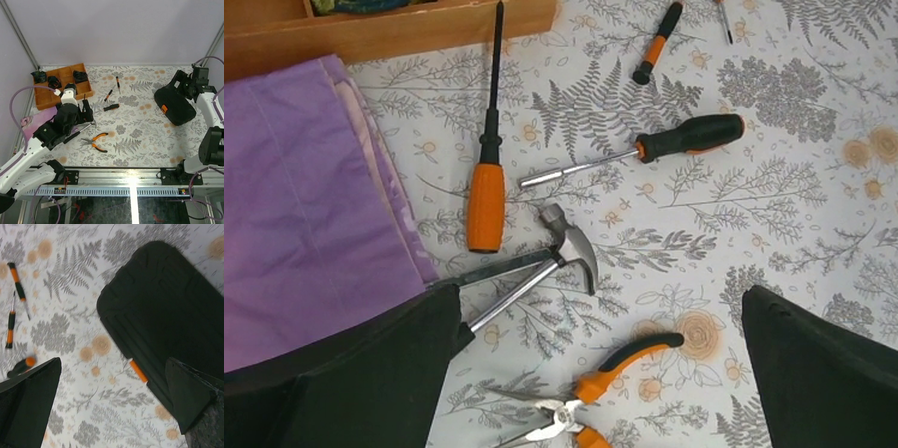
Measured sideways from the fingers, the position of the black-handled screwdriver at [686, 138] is 6.6 centimeters to the right.
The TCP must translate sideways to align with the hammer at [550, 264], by 4.0 centimeters to the left.
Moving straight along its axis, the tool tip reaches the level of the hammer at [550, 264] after 12.4 centimeters.
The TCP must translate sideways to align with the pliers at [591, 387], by 1.0 centimeters to the left.
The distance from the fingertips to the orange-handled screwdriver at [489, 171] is 20.9 centimeters.
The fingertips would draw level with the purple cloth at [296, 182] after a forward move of 14.2 centimeters.
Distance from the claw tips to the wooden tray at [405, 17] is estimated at 28.3 centimeters.
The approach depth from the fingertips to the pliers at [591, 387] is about 4.7 centimeters.
